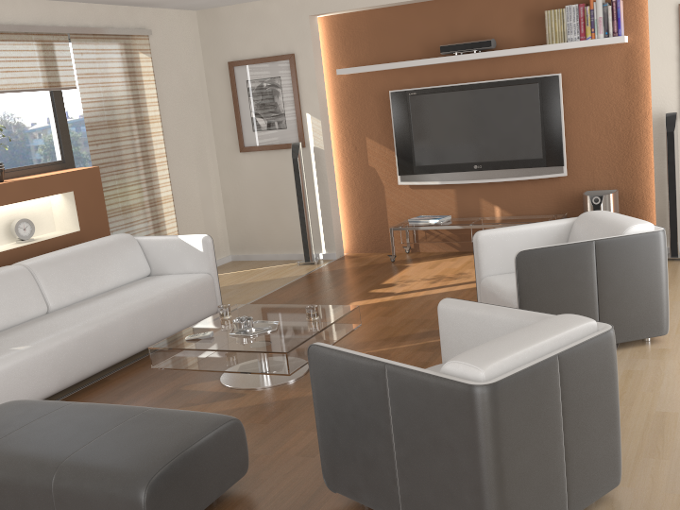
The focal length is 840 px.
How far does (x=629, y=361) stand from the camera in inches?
176

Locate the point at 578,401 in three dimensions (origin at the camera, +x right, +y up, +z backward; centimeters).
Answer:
(82, -51, -285)

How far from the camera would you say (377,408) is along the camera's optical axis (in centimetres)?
296

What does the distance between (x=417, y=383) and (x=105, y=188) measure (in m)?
4.97

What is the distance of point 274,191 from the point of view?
27.4ft

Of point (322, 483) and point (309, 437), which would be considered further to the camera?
point (309, 437)

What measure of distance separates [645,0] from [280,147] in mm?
3551

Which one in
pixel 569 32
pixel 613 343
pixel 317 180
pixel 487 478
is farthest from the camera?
pixel 317 180

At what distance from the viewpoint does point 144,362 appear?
553 cm

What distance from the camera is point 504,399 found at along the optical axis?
2.60 metres

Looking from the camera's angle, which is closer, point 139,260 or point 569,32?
point 139,260

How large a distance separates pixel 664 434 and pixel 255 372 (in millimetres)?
2075

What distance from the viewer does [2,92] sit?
6.18 metres

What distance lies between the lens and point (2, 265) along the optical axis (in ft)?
19.9

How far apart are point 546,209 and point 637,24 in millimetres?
1733

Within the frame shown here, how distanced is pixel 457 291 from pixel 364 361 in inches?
139

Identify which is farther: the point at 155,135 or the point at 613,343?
the point at 155,135

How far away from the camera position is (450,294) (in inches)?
250

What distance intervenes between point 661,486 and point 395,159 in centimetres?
524

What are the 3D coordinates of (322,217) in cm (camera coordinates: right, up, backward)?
(-17, 36, -819)

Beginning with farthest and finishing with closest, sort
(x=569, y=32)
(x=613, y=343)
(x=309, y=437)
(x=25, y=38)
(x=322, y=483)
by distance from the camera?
(x=569, y=32) > (x=25, y=38) > (x=309, y=437) > (x=322, y=483) > (x=613, y=343)

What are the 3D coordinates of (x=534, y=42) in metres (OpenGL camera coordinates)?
(1.68, 1.84, -7.18)

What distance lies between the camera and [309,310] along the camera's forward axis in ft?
16.1
